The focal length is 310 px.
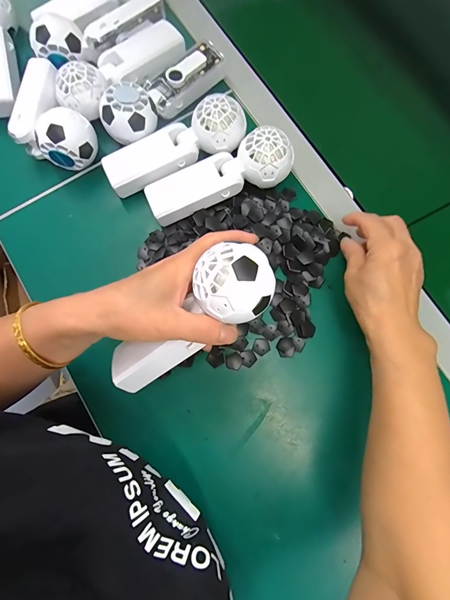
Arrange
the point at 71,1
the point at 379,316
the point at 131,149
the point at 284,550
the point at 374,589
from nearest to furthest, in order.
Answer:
the point at 374,589, the point at 379,316, the point at 284,550, the point at 131,149, the point at 71,1

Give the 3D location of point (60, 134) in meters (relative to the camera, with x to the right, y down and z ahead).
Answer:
(-0.178, -0.178, 0.338)

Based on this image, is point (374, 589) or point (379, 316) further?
point (379, 316)

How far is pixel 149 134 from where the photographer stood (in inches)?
14.53

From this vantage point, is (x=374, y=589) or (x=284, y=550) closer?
(x=374, y=589)

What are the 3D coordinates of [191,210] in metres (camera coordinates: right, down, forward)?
(-0.039, -0.103, 0.362)

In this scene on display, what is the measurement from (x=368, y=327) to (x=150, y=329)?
0.621 ft

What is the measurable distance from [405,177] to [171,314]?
535mm

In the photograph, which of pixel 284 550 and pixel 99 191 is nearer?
pixel 284 550

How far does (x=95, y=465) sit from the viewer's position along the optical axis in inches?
8.16

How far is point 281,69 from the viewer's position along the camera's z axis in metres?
0.549

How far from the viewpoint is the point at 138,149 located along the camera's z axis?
0.364m

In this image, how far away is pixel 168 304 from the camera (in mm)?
239

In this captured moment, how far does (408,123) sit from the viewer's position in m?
0.530

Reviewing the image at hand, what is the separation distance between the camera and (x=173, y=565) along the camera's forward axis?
194 mm

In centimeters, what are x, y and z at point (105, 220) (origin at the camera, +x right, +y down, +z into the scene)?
(-15.1, -10.0, 39.9)

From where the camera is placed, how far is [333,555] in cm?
29.5

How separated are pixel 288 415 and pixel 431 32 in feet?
1.921

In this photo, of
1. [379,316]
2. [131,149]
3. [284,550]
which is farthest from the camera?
[131,149]

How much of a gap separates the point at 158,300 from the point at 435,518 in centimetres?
23.8

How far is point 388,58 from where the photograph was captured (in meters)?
0.500

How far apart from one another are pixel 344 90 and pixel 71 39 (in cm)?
43.0

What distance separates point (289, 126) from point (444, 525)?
44.1 cm
